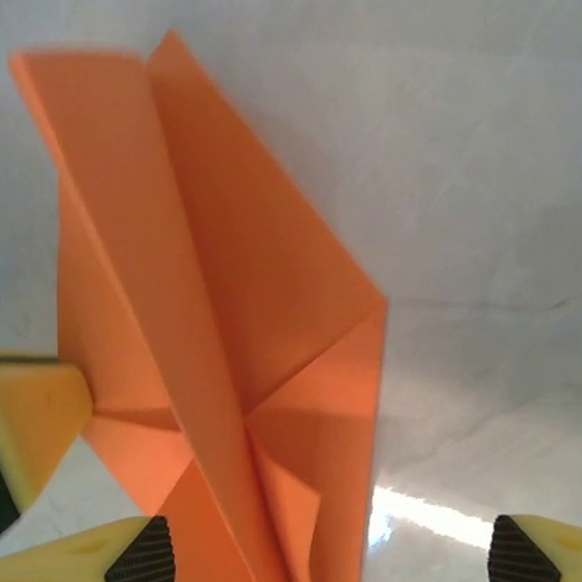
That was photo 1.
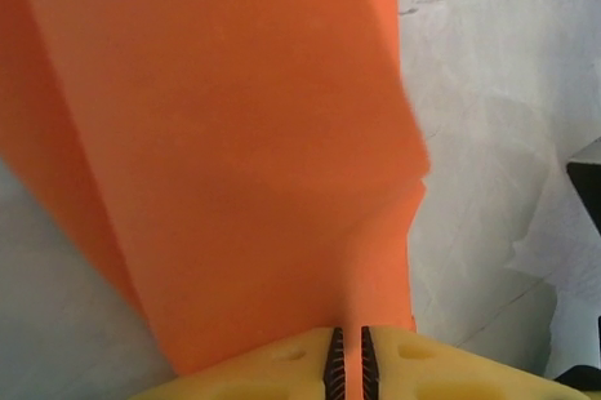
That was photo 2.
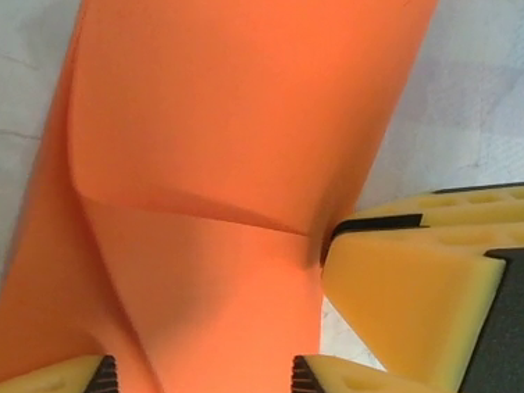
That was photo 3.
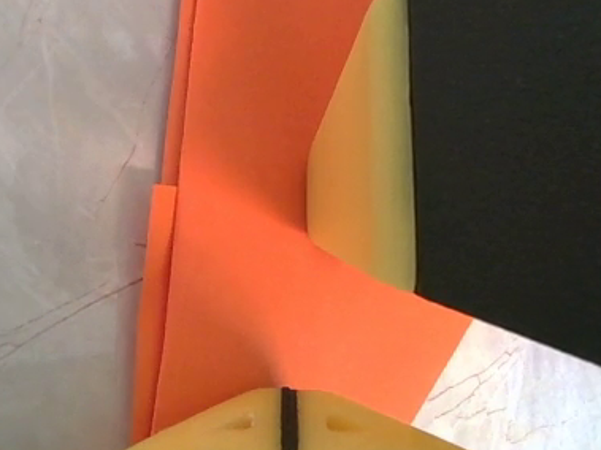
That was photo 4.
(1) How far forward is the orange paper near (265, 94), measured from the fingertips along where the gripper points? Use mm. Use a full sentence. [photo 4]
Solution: Along the gripper's pointing direction, the orange paper near (265, 94) lies ahead of the fingertips by 30 millimeters.
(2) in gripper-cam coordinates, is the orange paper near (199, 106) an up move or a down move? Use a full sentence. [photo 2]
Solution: In the gripper's camera frame, the direction toward the orange paper near (199, 106) is up.
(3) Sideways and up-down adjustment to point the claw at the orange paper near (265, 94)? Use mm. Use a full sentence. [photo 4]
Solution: Lining up the fingers on the orange paper near (265, 94) means moving them 4 millimeters to the left and 42 millimeters up.
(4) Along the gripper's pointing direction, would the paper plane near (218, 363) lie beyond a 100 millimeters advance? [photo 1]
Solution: No
